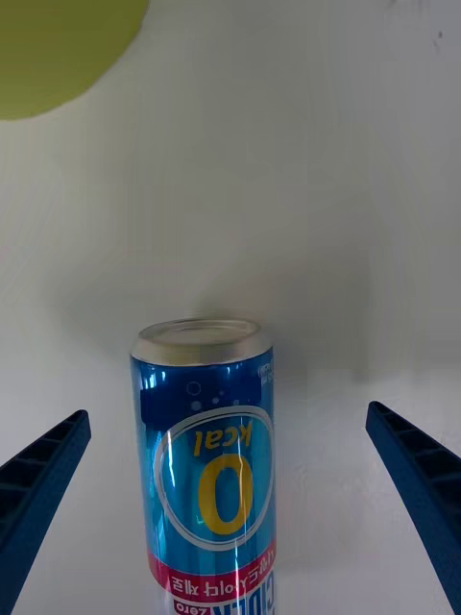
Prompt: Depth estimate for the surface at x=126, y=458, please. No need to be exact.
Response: 19 cm

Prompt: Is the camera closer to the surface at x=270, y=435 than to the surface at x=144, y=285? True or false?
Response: true

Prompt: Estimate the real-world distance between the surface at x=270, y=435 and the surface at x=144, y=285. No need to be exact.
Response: 8 cm

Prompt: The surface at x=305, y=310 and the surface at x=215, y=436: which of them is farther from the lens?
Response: the surface at x=305, y=310

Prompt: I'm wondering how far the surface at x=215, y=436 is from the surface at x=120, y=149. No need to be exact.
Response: 12 cm

